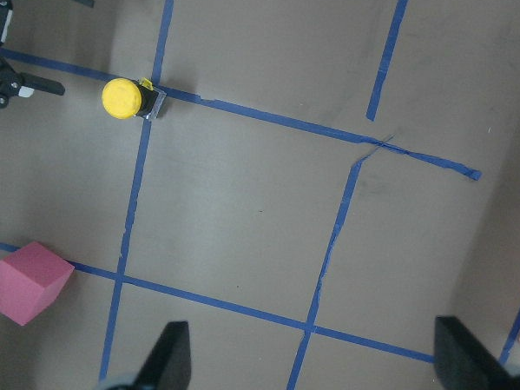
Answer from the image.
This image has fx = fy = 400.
Q: In order to align with the pink cube near x=33, y=273, should the arm translate left or right? Reply in plain English.
A: From what I can see, left.
Q: How much more forward travel do the fingers need to be level with the pink cube near x=33, y=273 in cm? Reply in plain English.
A: 29.1 cm along the approach axis.
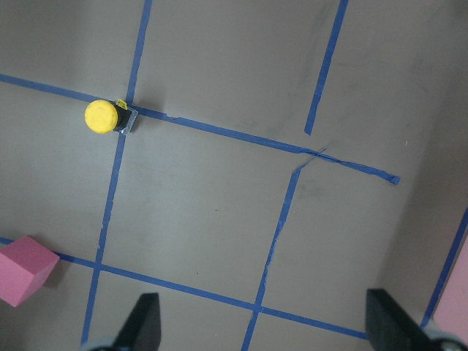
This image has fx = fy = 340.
Q: In order to align with the pink cube near x=26, y=262, should the arm translate left or right? Reply in plain English.
A: From what I can see, left.
Q: How much more forward travel do the fingers need to be level with the pink cube near x=26, y=262 in cm? Reply in plain English.
A: 29.0 cm along the approach axis.
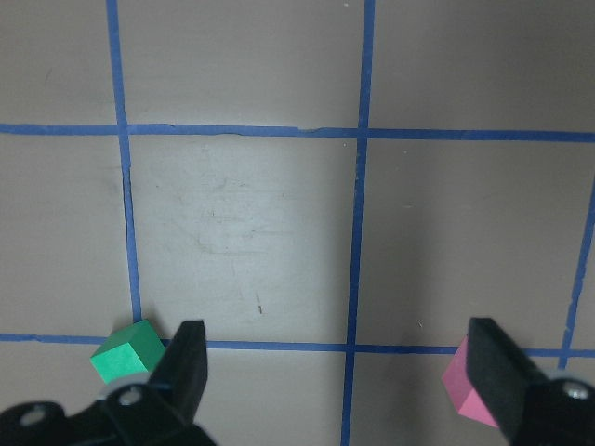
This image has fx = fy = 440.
Q: In order to align with the pink cube, should the arm translate left or right? Reply in plain English.
A: From what I can see, right.
Q: How much more forward travel do the fingers need to be level with the pink cube in cm? Reply in plain English.
A: 24.8 cm along the approach axis.
